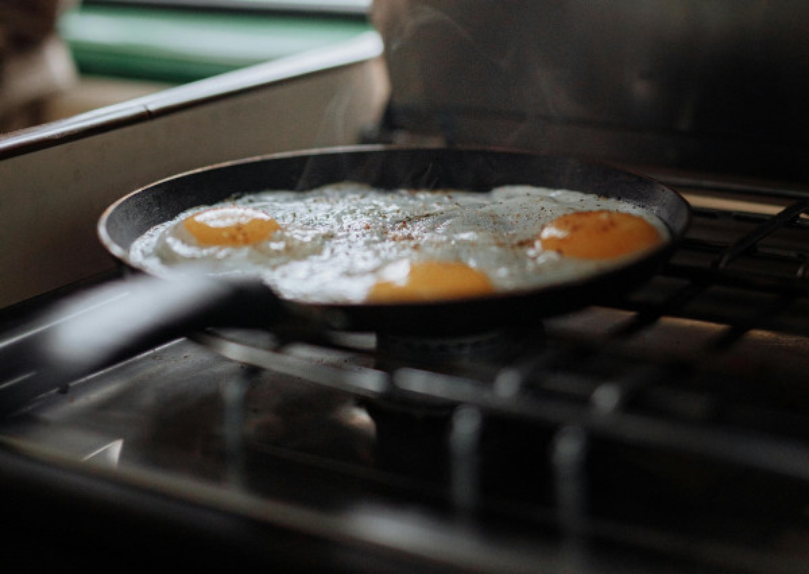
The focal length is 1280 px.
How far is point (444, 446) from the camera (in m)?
0.498
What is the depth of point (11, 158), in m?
0.571
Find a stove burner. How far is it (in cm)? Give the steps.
Position in the image: (457, 346)
Edge pixels: (376, 349), (541, 334)
Size in pixels = sqrt((541 - 376)^2 + (349 - 334)^2) = 166 px
True size: about 6.6 cm
Depth = focal length * true size / size in pixels = 1280 * 6.6 / 166 = 50.9 cm
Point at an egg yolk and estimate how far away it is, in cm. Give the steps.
Position in the image: (433, 283)
Edge pixels: (368, 293), (487, 278)
Size in pixels = sqrt((487 - 368)^2 + (293 - 278)^2) = 120 px
True size: about 4.7 cm
Depth = focal length * true size / size in pixels = 1280 * 4.7 / 120 = 50.1 cm
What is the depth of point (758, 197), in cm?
64.2
